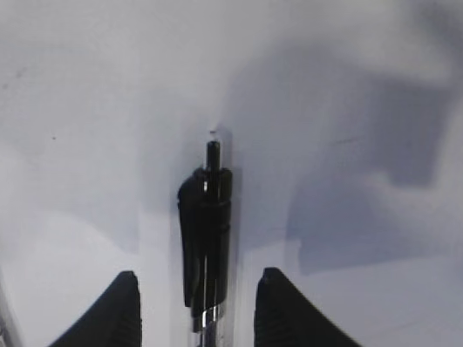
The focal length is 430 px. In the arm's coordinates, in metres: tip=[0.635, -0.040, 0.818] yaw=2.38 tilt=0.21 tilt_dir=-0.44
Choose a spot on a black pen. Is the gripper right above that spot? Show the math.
Black pen: pixel (207, 288)
Going straight down, the gripper lands at: (200, 262)
Offset right in the picture ≈ 0.003 m
Offset up in the picture ≈ -0.009 m
Picture right, in the arm's axes = (cos(yaw), sin(yaw)) = (cos(2.38), sin(2.38)) = (-0.724, 0.690)
Picture up, in the arm's axes = (-sin(yaw), cos(yaw)) = (-0.690, -0.724)
Move = offset right × picture right + offset up × picture up = 0.003 × (-0.724, 0.690) + (-0.009) × (-0.690, -0.724) = (0.004, 0.009) m
Goal = tip + move = (0.635, -0.040) + (0.004, 0.009) = (0.639, -0.031) m
Length of the move = √(0.004² + 0.009²) = 0.010 m
Lined up (within 0.02 m)? 0.010 < 0.02, so yes
